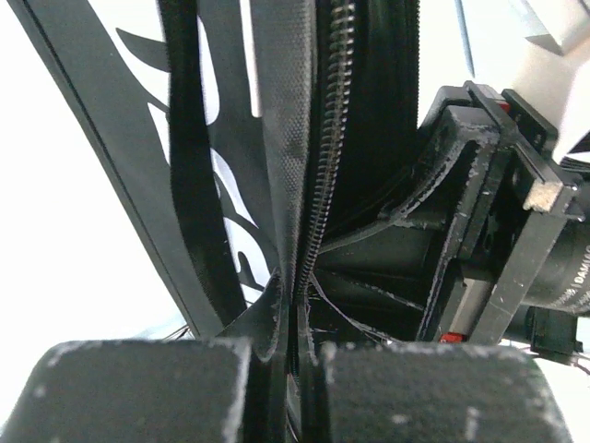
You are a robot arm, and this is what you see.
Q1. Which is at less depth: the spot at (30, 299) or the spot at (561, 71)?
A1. The nearer one is the spot at (561, 71).

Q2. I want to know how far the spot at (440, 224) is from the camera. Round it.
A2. It's roughly 13cm from the lens.

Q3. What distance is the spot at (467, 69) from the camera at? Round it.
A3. Roughly 57cm.

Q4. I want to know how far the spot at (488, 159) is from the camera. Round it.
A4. It's about 11cm away.

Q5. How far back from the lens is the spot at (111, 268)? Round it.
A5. About 27cm from the camera.

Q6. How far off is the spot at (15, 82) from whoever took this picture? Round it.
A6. The depth is 24cm.

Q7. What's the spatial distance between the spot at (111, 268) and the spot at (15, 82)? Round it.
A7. ~14cm

